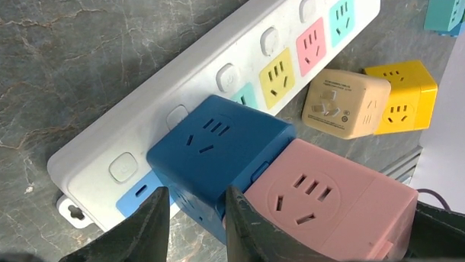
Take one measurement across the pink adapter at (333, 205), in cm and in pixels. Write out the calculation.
True size ≈ 6.6 cm
Edge pixels: (262, 175), (408, 238)
Apparent size = √((408 - 262)² + (238 - 175)²) = 159 px
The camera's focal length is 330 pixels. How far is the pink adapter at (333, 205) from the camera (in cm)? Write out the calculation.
Depth = focal length · true size / apparent size = 330 · 6.6 / 159 = 13.7 cm
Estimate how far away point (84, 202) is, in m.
0.171
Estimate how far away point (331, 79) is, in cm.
30.4
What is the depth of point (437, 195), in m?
0.715
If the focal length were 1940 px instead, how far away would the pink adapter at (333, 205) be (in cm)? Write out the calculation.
Depth = focal length · true size / apparent size = 1940 · 6.6 / 159 = 80.5 cm
